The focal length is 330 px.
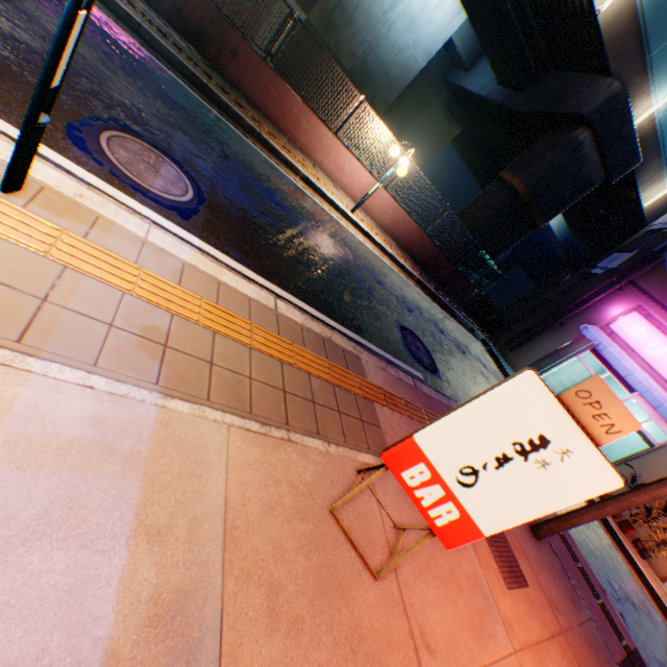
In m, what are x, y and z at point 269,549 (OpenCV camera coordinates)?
(-0.37, 1.26, 1.95)

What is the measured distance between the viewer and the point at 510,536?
4.45 metres

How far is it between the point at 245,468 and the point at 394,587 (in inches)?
57.5

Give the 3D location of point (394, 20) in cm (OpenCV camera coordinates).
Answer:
(310, -1593, 1697)

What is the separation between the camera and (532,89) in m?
15.1

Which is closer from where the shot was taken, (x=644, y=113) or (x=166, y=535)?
(x=166, y=535)

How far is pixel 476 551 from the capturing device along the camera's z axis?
360cm

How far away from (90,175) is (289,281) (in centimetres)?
245

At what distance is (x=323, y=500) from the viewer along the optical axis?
8.13ft

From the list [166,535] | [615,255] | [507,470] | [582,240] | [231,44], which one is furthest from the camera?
[582,240]

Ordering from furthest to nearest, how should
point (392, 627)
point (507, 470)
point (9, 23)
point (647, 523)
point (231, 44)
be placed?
point (647, 523) > point (231, 44) > point (9, 23) > point (392, 627) > point (507, 470)

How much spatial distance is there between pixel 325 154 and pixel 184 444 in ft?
34.7

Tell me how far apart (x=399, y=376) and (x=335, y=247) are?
3.72 meters

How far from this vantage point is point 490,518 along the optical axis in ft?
7.17

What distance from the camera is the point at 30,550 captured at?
1.27 meters

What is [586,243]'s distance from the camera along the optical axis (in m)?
23.1

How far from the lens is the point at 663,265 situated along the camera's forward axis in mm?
13258

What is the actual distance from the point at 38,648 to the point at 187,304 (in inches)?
79.7

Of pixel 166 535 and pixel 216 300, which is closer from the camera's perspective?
pixel 166 535

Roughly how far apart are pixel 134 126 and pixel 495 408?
520 centimetres

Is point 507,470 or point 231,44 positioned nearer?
point 507,470

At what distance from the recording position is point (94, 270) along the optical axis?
2.24 meters

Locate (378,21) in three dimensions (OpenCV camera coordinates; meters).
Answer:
(2.30, -15.81, 16.89)
